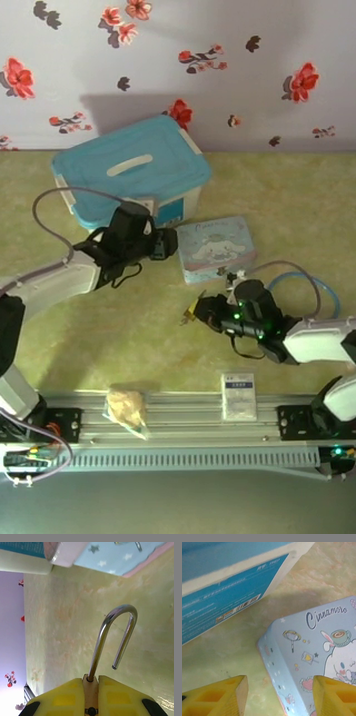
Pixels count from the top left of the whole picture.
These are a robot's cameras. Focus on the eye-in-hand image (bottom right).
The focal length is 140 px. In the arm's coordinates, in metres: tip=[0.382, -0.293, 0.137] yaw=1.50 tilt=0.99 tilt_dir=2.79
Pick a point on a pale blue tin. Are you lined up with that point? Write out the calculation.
Pale blue tin: at (336, 650)
Spot straight below the gripper: (245, 682)
Error right in the picture: about 0.096 m
Error up in the picture: about 0.038 m
Picture right, in the arm's axes = (cos(yaw), sin(yaw)) = (cos(1.50), sin(1.50)) = (0.071, 0.997)
Picture up, in the arm's axes = (-sin(yaw), cos(yaw)) = (-0.997, 0.071)
Move = error right * picture right + error up * picture up = 0.096 * (0.071, 0.997) + 0.038 * (-0.997, 0.071) = (-0.031, 0.098) m
Target = tip + move = (0.382, -0.293) + (-0.031, 0.098) = (0.351, -0.195) m
Length of the move = sqrt((-0.031)^2 + 0.098^2) = 0.103 m
Lined up (within 0.02 m)? 0.103 >= 0.02, so no
